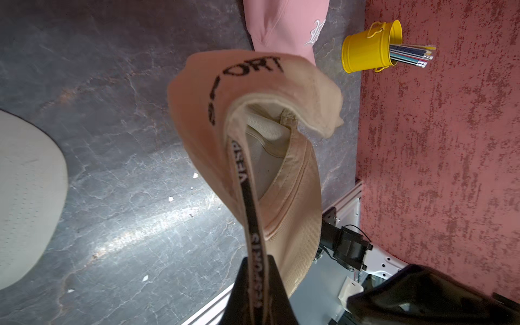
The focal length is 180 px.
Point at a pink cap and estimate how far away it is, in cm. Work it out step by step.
Location: (284, 24)
Opposite edges: (249, 32), (319, 32)
Size in pixels = 319 - 249 = 70 px
Physical size ~ 12.0 cm
Depth = focal length * physical size / size in pixels = 180 * 12.0 / 70 = 30.9 cm
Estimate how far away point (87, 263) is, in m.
0.227
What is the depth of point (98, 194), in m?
0.224
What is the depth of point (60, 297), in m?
0.217
